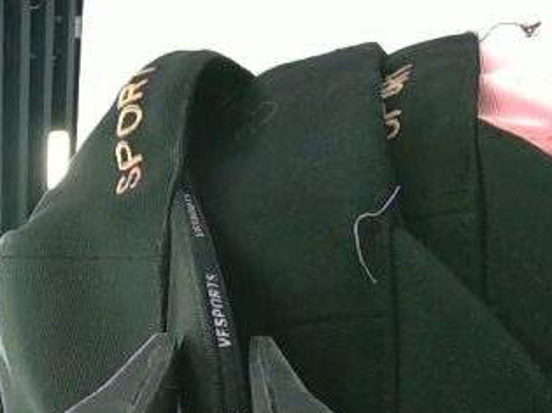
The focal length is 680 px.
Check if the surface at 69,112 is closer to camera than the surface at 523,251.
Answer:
No.
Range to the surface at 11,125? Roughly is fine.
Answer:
100 inches.
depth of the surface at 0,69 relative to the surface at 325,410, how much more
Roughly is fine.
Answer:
91 inches.
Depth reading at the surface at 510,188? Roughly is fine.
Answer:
6 inches.
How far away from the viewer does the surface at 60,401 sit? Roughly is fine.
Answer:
7 inches.
